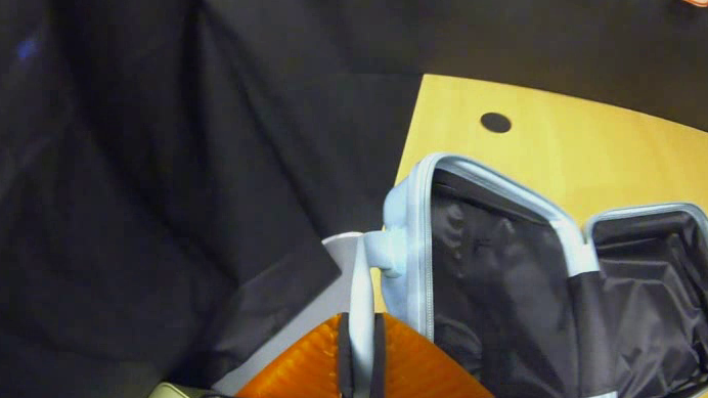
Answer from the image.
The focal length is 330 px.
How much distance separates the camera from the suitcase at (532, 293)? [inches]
Around 11.6 in.
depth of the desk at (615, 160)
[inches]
Around 17.6 in.
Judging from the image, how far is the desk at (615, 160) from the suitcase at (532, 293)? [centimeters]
Around 37.1 cm.
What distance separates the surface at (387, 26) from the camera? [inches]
Around 20.8 in.
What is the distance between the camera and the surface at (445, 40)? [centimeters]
Around 52.7 cm.
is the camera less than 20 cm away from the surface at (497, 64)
No.
